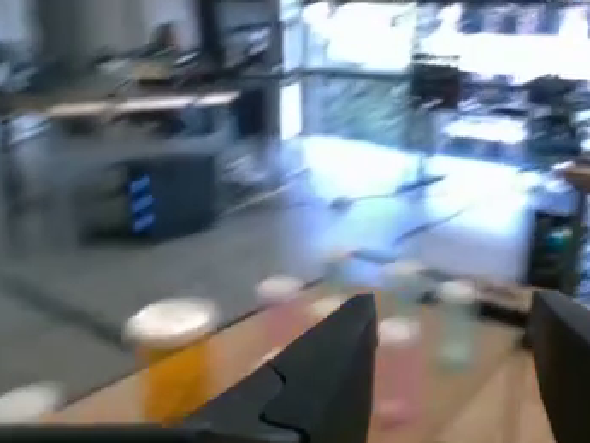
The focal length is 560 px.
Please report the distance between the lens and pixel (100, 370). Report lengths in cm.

Estimated at 219.7 cm.

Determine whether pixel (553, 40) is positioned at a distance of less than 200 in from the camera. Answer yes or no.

Yes.

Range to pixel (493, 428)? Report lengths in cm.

Roughly 54.0 cm from the viewpoint.

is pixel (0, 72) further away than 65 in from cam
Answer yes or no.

Yes.

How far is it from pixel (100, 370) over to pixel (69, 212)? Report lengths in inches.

Around 63.2 in, point to point.

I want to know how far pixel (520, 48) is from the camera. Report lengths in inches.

The depth is 154.2 in.

